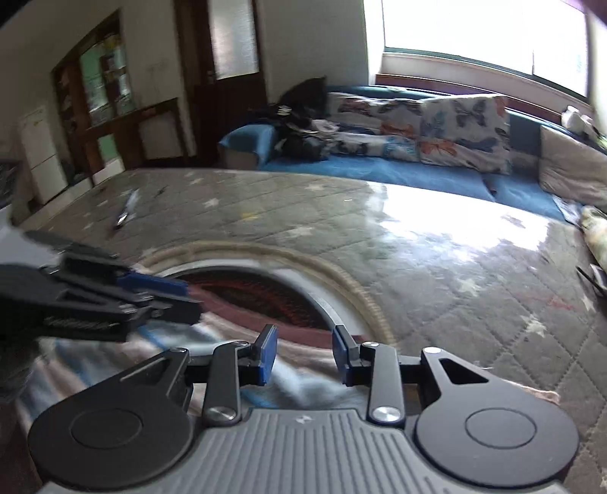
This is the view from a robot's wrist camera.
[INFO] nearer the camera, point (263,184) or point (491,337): point (491,337)
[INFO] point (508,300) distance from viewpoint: 0.203 metres
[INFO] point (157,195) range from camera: 0.435 metres
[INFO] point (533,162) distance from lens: 1.216 metres
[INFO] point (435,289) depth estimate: 0.223 metres
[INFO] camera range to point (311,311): 0.221 metres
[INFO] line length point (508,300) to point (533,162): 1.726 metres
